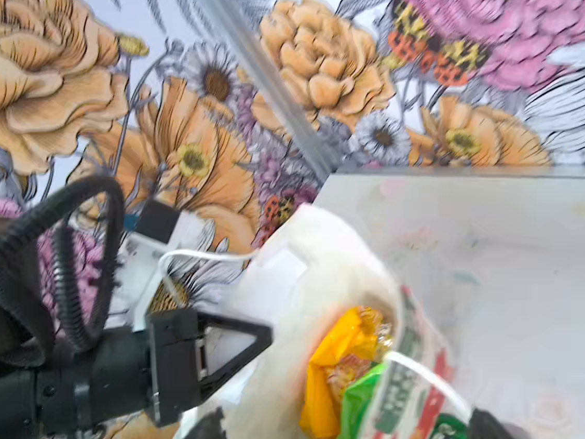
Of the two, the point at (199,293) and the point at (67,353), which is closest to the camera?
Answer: Going with the point at (67,353).
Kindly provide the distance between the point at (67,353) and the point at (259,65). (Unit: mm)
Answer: Estimated: 626mm.
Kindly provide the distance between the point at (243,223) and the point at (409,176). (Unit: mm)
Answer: Looks like 356mm.
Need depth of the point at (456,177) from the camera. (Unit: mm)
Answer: Roughly 607mm from the viewpoint.
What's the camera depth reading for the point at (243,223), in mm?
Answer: Somewhere near 762mm.
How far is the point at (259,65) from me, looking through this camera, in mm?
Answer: It's 736mm away.
